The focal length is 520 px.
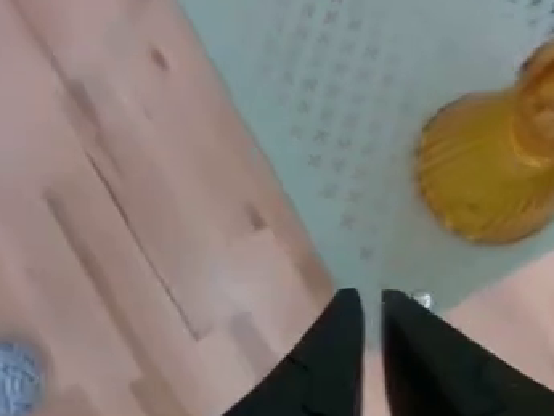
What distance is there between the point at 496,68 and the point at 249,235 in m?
0.216

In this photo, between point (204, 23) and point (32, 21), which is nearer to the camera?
point (204, 23)

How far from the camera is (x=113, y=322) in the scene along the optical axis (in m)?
0.393

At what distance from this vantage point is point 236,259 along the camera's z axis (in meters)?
0.390

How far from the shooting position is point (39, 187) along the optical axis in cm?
41.5

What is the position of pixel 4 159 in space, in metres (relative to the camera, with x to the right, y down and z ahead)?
(-0.206, -0.036, 0.421)

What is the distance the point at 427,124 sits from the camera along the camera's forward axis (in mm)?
232

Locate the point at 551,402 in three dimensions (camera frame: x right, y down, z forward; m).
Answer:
(0.034, 0.024, 0.059)

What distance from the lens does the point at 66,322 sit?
397 mm

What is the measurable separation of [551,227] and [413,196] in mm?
63

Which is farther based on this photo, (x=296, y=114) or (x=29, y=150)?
(x=29, y=150)

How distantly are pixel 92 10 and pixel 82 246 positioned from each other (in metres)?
0.186

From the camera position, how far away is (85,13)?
43.1 cm

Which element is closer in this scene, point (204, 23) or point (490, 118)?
point (490, 118)

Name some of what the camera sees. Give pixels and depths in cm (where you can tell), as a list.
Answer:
- stand (350,87): 24.1 cm
- amber holder (511,151)

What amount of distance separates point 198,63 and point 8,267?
209 mm

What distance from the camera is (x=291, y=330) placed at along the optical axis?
0.378m

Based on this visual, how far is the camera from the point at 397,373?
0.295ft
